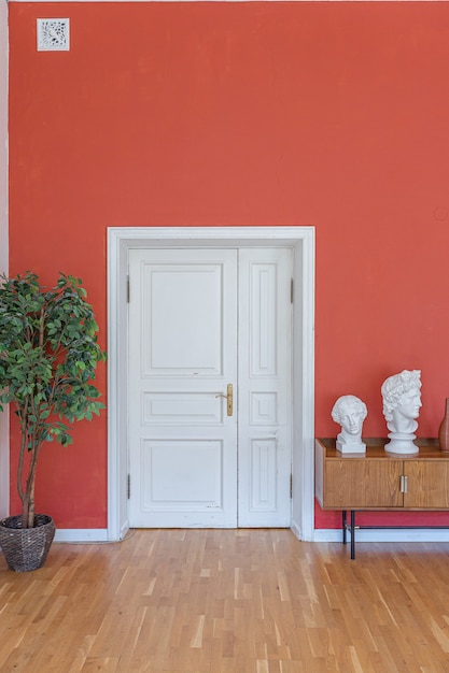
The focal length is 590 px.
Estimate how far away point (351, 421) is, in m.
3.914
